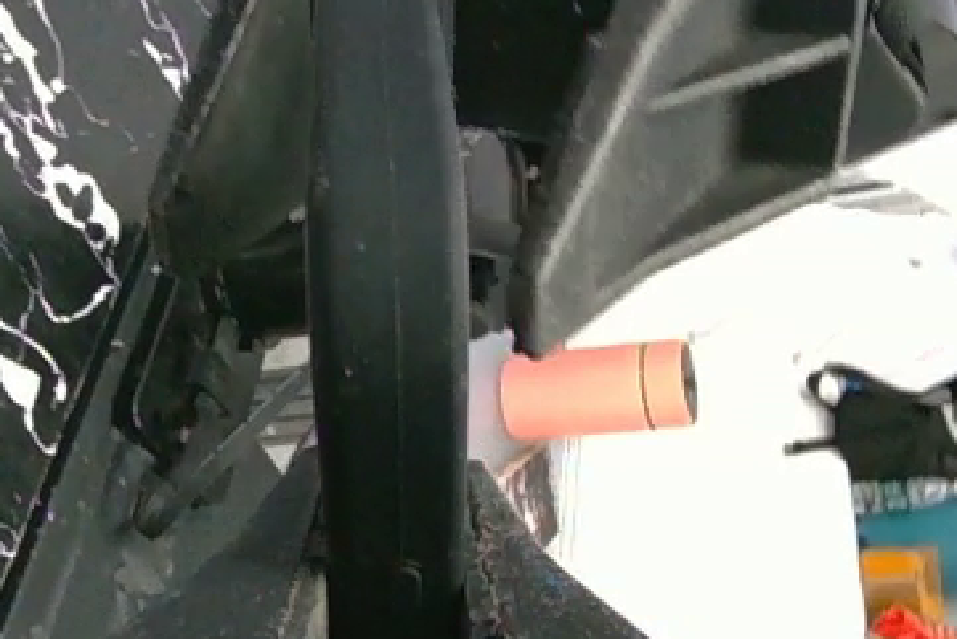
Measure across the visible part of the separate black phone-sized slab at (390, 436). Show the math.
Actual size ≈ 1.1 cm
Endpoints: (316, 436), (465, 436)
Apparent size = 465 − 316 = 149 px
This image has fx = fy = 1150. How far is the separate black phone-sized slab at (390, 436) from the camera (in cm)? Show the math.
Depth = focal length × actual size ÷ apparent size = 1150 × 1.1 ÷ 149 = 8.5 cm
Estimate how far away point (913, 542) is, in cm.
273.1
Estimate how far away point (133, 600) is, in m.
0.412
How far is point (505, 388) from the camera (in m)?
0.836
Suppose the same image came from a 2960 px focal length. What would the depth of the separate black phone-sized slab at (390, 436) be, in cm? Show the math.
Depth = focal length × actual size ÷ apparent size = 2960 × 1.1 ÷ 149 = 21.9 cm
